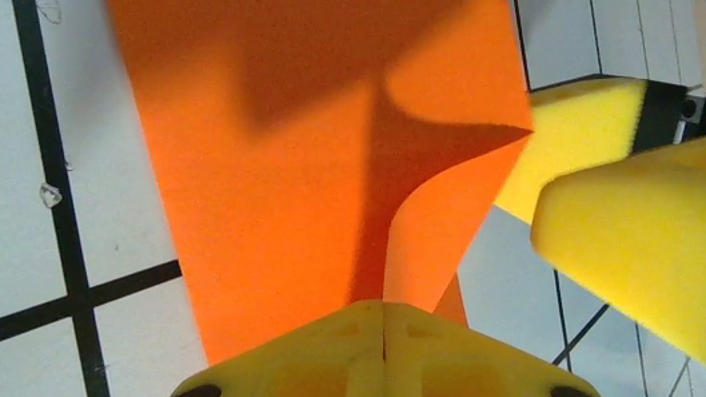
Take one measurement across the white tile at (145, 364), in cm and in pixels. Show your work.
True size ≈ 2.0 cm
Edge pixels: (107, 373), (203, 352)
Size in the image = √((203 - 107)² + (373 - 352)²) = 98 px
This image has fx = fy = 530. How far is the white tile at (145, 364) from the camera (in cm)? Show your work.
Distance from the camera = focal length · true size / size in the image = 530 · 2.0 / 98 = 10.8 cm
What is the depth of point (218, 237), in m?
0.116
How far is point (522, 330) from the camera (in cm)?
22.1
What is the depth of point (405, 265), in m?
0.133
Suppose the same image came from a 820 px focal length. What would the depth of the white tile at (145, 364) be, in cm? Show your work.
Distance from the camera = focal length · true size / size in the image = 820 · 2.0 / 98 = 16.7 cm
